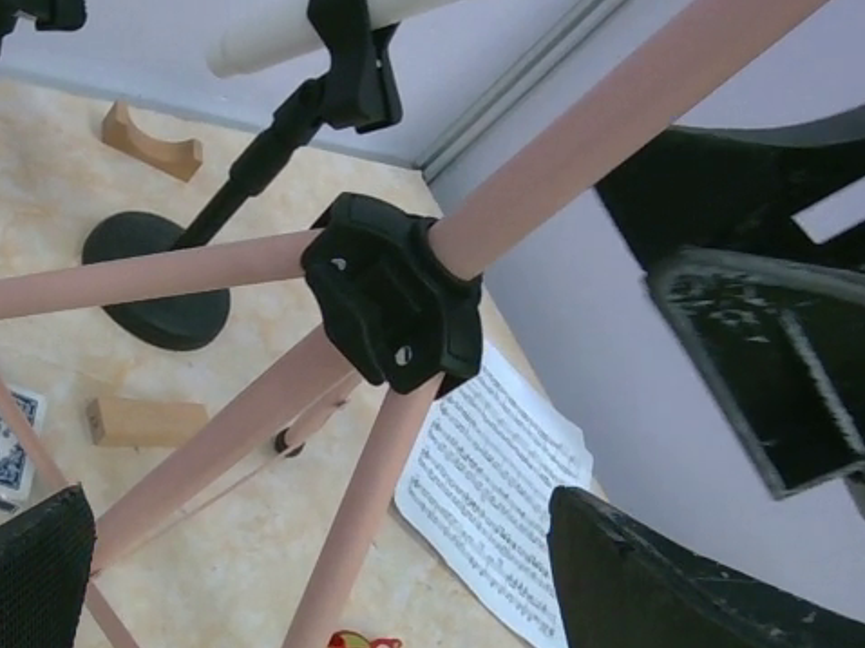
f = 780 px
If the white microphone were pushed sideways toward the image's middle, would it go right or left?
[1] right
[2] left
Answer: [1] right
Suppose the image is cut down the middle and the two halves trade places. Would the white microphone then sit in the right-hand half?
[1] no
[2] yes
Answer: [2] yes
